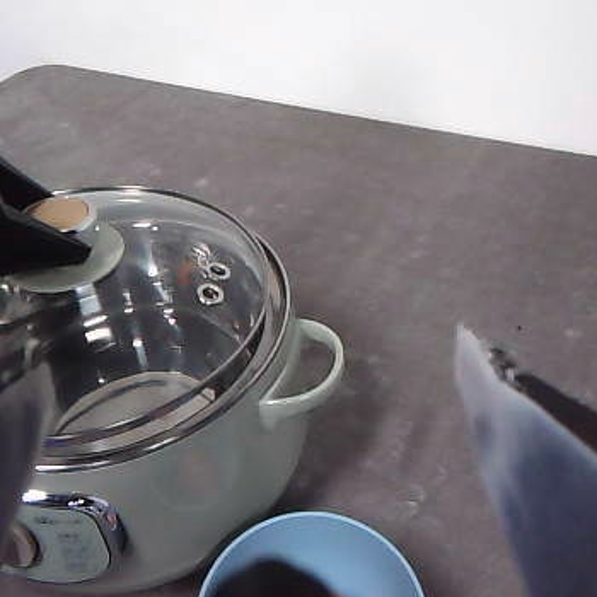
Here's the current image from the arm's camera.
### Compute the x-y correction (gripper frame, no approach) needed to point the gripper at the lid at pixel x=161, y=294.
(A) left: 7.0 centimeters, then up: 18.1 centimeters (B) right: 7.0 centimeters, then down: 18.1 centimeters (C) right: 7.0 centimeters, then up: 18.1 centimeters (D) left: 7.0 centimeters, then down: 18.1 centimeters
D

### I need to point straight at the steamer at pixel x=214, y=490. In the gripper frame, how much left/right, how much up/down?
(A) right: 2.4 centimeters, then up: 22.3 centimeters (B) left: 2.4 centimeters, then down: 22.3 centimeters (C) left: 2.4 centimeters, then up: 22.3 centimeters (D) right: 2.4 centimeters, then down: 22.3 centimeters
B

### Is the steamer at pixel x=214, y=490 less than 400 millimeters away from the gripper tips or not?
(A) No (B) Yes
B

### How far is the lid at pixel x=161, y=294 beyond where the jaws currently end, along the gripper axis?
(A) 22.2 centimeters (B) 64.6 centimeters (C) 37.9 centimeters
C

